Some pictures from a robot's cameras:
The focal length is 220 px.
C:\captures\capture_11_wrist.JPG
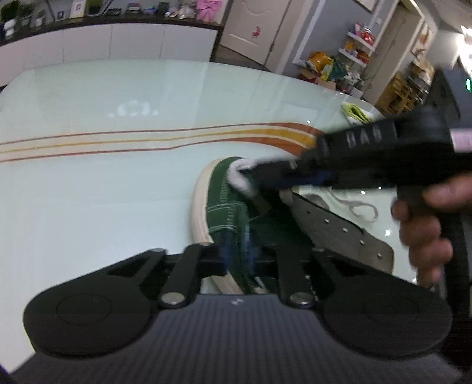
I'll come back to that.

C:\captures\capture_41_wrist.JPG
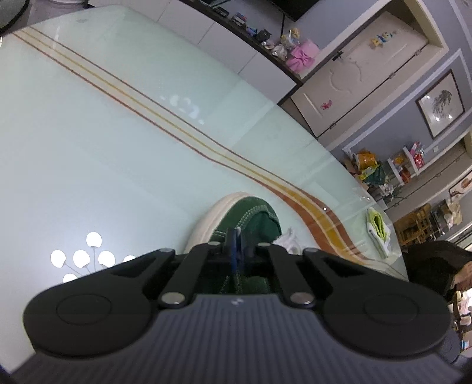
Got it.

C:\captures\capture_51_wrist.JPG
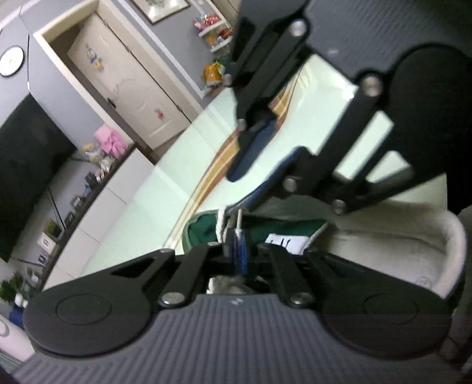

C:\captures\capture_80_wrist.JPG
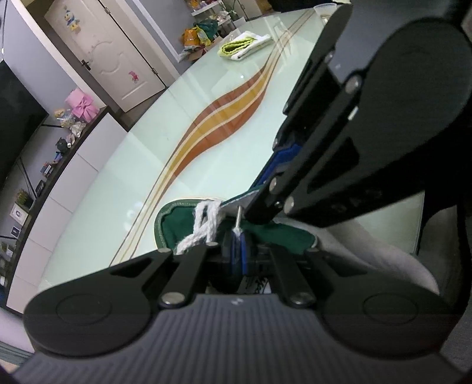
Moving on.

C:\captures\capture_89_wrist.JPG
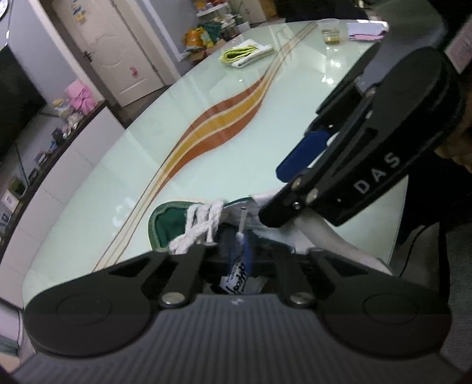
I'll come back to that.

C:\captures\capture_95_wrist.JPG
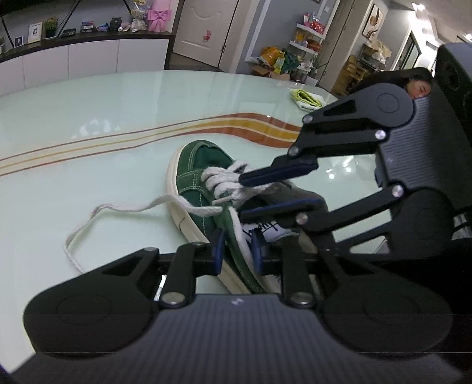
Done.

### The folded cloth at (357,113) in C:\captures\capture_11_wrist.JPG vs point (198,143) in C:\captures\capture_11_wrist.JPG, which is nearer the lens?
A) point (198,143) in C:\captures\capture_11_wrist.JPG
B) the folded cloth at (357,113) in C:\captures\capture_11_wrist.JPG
A) point (198,143) in C:\captures\capture_11_wrist.JPG

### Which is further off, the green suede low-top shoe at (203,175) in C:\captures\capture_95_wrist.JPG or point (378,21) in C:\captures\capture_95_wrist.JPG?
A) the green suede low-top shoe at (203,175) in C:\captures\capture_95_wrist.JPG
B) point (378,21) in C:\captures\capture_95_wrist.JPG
B) point (378,21) in C:\captures\capture_95_wrist.JPG

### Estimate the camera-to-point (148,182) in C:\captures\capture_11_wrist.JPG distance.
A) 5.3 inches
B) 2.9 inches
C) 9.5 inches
C) 9.5 inches

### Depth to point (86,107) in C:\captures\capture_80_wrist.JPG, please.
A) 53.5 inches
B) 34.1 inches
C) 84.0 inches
A) 53.5 inches

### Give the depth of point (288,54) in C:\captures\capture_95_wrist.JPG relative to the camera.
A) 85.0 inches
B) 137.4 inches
A) 85.0 inches

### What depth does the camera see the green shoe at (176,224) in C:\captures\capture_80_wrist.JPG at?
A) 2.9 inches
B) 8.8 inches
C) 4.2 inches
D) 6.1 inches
B) 8.8 inches

